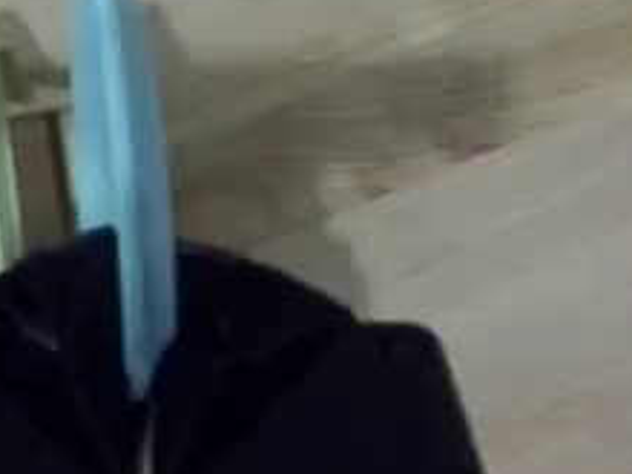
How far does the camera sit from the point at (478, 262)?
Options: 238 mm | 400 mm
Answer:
400 mm
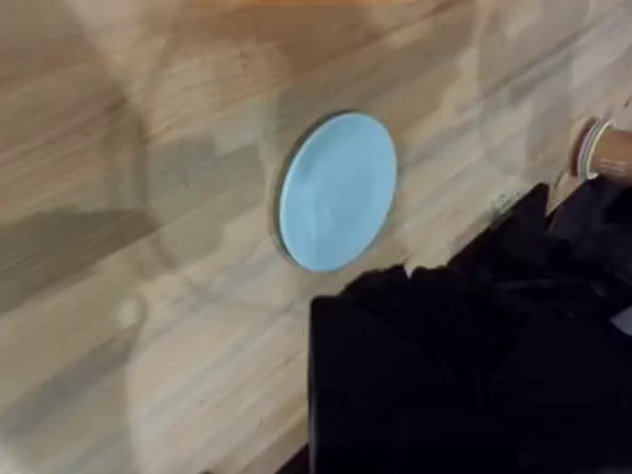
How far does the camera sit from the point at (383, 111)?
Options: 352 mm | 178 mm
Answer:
352 mm
